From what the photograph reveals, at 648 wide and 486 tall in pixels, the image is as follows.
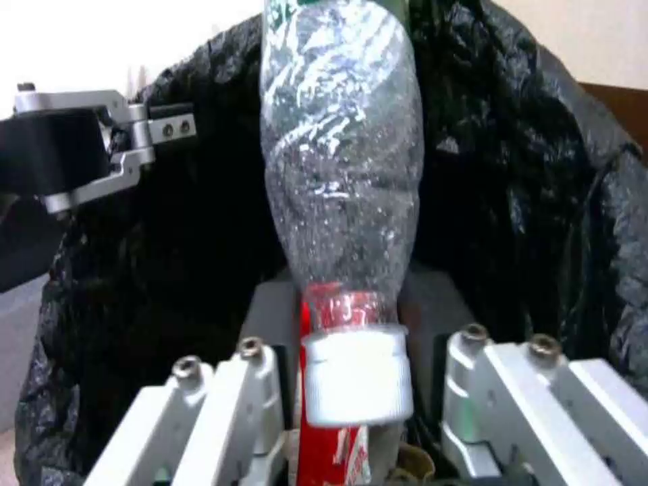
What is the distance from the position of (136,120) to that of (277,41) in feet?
0.362

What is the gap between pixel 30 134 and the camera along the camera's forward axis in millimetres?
148

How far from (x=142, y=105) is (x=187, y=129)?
0.031 metres

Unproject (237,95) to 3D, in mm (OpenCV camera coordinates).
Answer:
(-58, -72, 225)

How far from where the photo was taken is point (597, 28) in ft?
1.232

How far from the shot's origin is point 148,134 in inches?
7.37

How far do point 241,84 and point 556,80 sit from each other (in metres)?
0.180

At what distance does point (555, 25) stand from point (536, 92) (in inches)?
13.23

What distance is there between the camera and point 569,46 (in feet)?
1.331

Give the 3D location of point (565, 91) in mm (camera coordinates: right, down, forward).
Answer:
(118, -54, 161)

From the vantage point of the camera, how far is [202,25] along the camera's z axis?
488mm

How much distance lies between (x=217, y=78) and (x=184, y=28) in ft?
1.090

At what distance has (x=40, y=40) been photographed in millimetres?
429

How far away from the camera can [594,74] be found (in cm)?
39.0

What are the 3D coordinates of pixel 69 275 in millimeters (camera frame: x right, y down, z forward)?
(-146, 16, 191)

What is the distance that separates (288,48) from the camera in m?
0.111

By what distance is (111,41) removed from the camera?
0.451m
